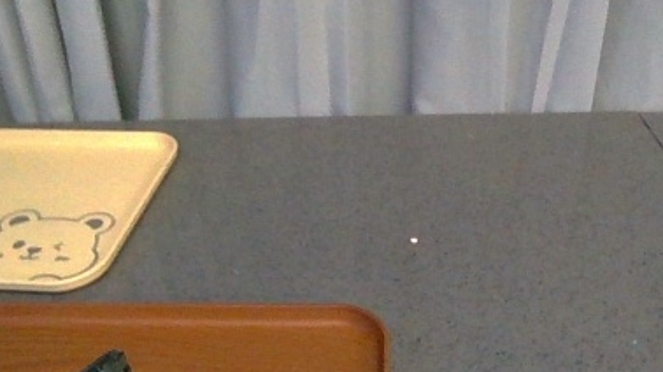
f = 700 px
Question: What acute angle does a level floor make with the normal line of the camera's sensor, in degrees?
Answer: 31

